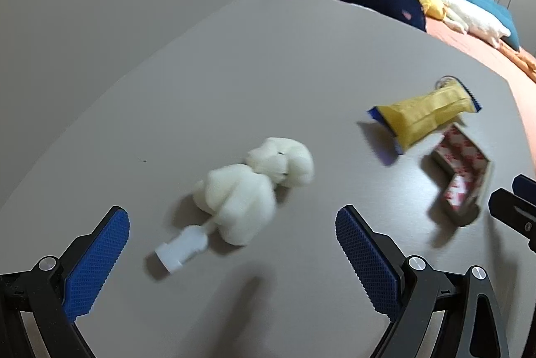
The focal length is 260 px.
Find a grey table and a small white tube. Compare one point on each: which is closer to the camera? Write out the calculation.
Grey table: at (109, 129), depth ~ 20.7 cm
Small white tube: at (179, 251), depth ~ 13.1 cm
Depths: 13.1 < 20.7
Closer to the camera: small white tube
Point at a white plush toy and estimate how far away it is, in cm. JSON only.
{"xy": [253, 187], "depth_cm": 13.7}
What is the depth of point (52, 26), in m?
0.156
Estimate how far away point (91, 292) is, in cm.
6.7
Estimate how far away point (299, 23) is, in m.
0.299
